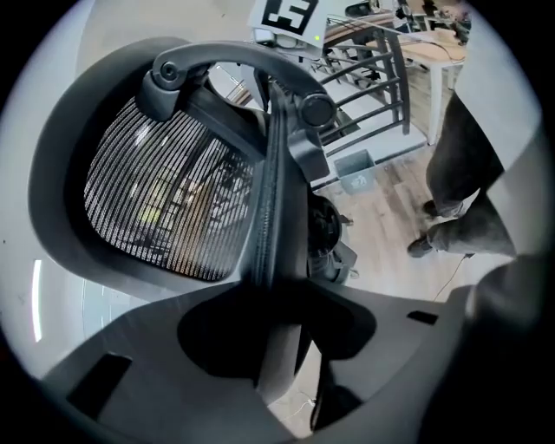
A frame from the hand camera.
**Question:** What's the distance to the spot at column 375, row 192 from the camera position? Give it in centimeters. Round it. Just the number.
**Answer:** 87

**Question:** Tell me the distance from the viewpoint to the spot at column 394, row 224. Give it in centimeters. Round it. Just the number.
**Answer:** 72

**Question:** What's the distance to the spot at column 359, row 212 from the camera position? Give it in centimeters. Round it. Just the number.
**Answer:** 90

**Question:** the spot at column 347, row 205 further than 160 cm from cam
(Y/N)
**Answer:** N.

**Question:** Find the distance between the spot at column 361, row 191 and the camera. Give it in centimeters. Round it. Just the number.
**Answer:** 90

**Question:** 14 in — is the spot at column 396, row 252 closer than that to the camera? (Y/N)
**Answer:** N.

